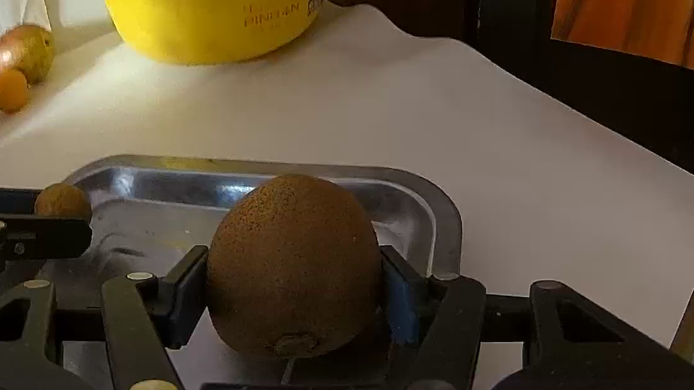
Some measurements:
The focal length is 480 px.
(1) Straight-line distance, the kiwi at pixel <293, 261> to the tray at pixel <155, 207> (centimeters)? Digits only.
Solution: 13.3
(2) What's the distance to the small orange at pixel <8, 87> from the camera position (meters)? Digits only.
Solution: 0.319
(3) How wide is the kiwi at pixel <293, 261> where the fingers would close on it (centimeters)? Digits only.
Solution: 4.5
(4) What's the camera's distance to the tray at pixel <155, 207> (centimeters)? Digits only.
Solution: 22.6
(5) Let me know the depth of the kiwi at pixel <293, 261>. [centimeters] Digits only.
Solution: 11.2
